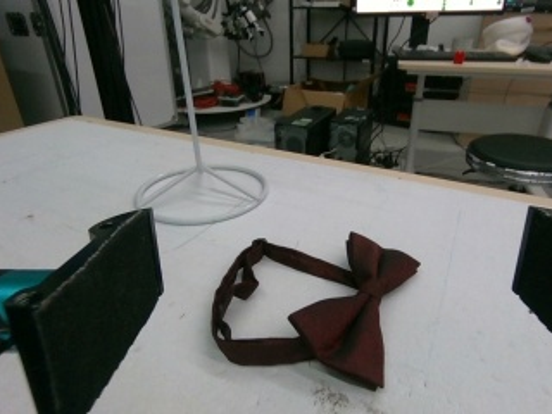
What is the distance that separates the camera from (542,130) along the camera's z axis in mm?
1607

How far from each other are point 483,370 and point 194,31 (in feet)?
9.843

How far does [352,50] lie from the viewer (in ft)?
9.297

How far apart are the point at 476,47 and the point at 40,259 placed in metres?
1.772

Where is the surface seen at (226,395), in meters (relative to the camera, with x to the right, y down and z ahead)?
(-0.025, 0.096, 0.190)

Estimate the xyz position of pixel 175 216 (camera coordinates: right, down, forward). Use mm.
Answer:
(-94, 9, 358)

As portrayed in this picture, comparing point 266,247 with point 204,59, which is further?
point 204,59

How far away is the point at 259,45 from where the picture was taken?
11.125 ft

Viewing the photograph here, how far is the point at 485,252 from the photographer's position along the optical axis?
0.289 meters

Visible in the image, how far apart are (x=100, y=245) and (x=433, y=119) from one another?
1882mm

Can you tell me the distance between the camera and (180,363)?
0.210 m

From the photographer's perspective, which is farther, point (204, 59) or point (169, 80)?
point (204, 59)

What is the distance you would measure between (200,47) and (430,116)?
2.003 m

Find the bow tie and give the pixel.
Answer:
(337, 319)

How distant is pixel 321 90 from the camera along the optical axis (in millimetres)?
2767

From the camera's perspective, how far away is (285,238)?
1.042 ft

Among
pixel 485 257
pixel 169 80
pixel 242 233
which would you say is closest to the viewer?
pixel 485 257

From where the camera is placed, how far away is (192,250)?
30.7cm
